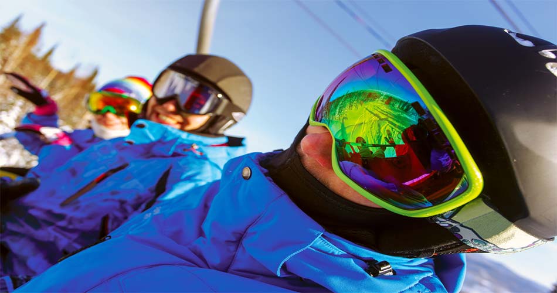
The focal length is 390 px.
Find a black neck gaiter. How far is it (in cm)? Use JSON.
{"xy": [356, 214], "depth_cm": 38.7}
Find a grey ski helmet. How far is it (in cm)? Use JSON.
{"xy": [220, 82], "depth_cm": 96.0}
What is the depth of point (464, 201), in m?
0.323
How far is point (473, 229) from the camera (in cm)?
33.4
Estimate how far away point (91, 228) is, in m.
0.765
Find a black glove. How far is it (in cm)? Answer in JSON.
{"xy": [27, 89], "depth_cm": 121.6}
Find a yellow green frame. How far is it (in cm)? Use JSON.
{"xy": [448, 132], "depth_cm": 31.7}
